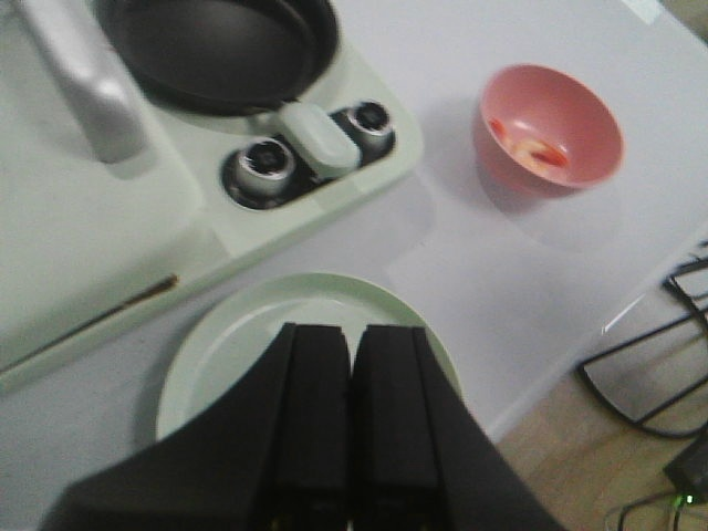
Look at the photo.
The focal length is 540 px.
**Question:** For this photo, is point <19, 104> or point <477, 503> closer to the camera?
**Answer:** Point <477, 503>.

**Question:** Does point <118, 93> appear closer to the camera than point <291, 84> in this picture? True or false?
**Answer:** True.

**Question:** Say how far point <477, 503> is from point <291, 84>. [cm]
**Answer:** 36.4 centimetres.

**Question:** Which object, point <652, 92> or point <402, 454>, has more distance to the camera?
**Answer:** Point <652, 92>.

